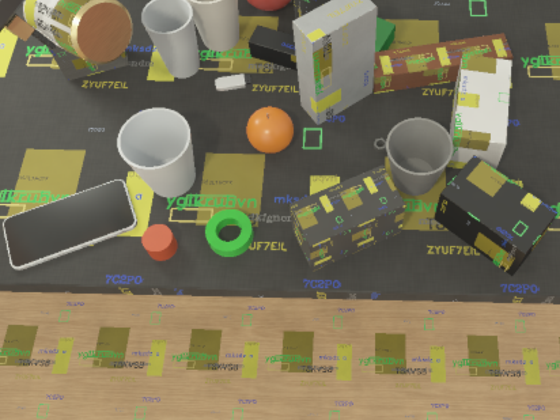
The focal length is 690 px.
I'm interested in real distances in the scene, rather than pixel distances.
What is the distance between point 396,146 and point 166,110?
0.943ft

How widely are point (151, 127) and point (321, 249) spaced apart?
0.27 m

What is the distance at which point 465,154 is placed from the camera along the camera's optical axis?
2.807 feet

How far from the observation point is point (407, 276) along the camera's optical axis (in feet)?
2.73

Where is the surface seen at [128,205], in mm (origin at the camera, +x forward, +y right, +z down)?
(900, -190, -6)

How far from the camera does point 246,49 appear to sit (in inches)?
39.62

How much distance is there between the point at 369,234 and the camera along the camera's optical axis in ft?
2.69

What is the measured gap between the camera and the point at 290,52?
954 millimetres

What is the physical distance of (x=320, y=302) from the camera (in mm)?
1458

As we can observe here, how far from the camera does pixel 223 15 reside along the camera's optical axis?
934 millimetres

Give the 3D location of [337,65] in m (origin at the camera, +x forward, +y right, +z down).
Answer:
(0.850, 0.072, -0.180)

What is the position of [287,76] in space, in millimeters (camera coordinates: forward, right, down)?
(979, 11, -190)

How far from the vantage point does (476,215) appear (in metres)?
0.78

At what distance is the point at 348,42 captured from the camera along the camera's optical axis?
0.82m
